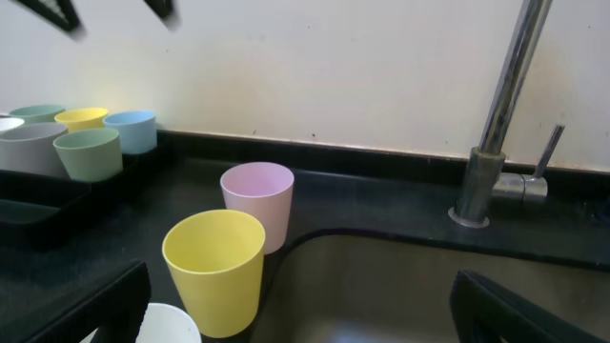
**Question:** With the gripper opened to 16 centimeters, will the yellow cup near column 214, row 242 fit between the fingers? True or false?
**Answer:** True

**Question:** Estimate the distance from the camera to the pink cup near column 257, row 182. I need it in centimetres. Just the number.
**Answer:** 35.1

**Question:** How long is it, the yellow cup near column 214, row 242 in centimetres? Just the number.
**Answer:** 10.0

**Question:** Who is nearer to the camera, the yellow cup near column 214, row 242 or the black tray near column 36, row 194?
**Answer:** yellow cup

